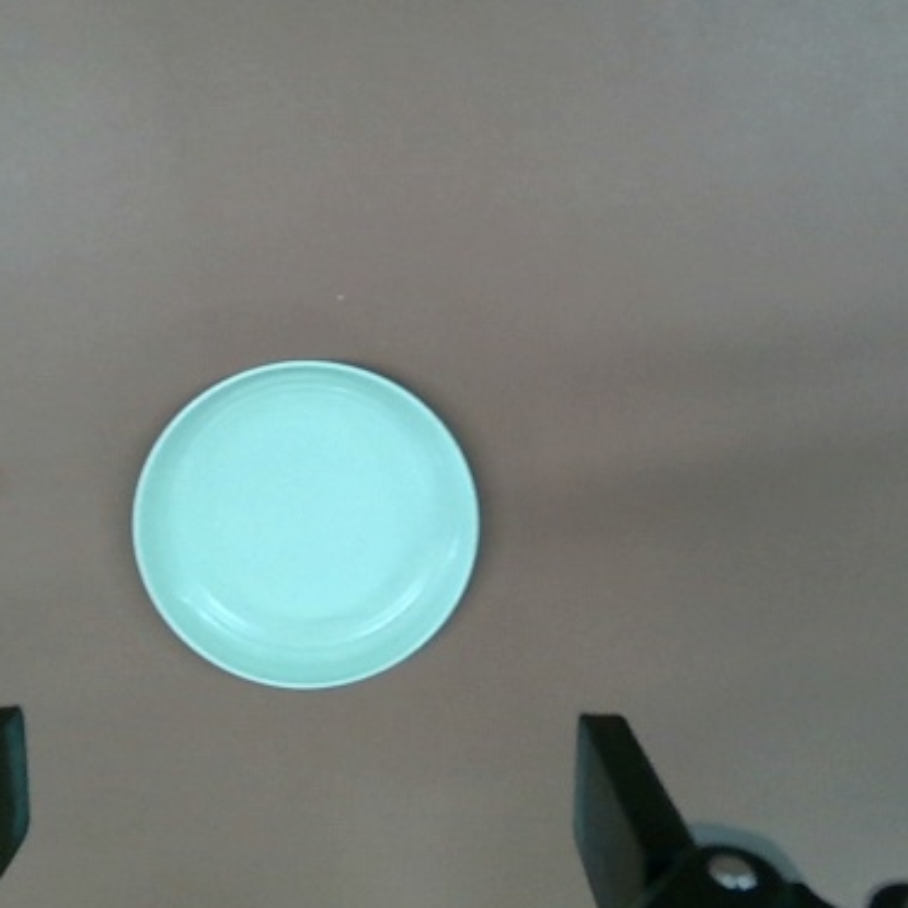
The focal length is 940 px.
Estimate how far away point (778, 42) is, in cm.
51.8
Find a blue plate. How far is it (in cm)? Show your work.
Position in the image: (303, 500)
Edge pixels: (134, 524), (478, 524)
Size in pixels = 478 - 134 = 344 px
Physical size ≈ 19.9 cm
Depth = focal length * physical size / size in pixels = 940 * 19.9 / 344 = 54.4 cm
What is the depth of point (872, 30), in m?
0.52
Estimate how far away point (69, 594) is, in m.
0.57
